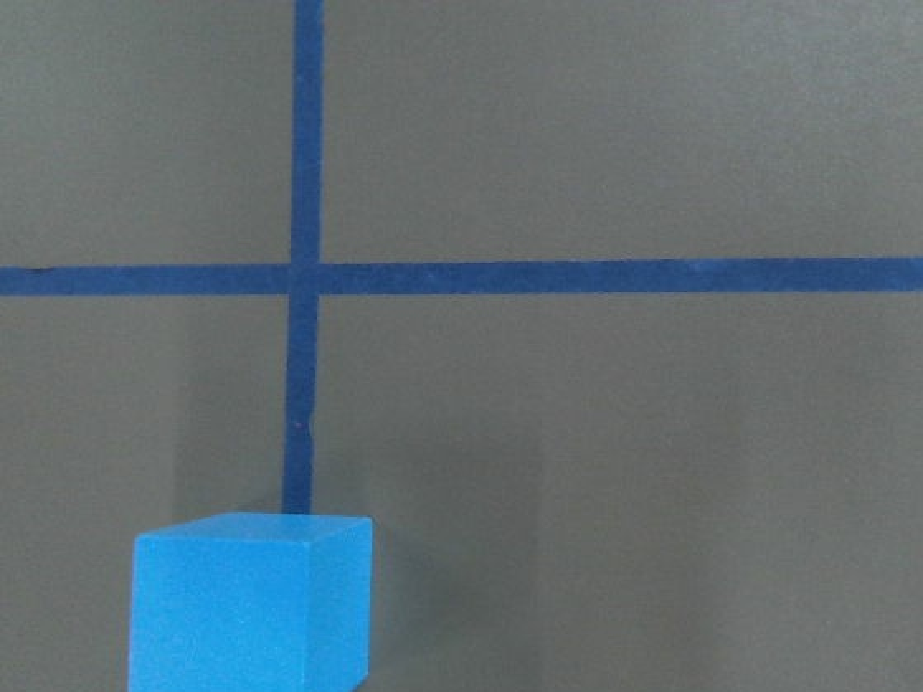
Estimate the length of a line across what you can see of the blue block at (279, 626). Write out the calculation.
True size: about 6.6 cm
Endpoints: (130, 621), (366, 629)
Size in pixels = sqrt((366 - 130)^2 + (629 - 621)^2) = 236 px
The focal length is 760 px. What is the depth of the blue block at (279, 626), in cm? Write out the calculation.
Depth = focal length * true size / size in pixels = 760 * 6.6 / 236 = 21.3 cm
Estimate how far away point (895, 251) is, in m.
0.225
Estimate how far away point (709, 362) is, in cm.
23.1
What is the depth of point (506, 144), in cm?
24.1
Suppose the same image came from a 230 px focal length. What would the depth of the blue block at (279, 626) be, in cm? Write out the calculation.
Depth = focal length * true size / size in pixels = 230 * 6.6 / 236 = 6.4 cm
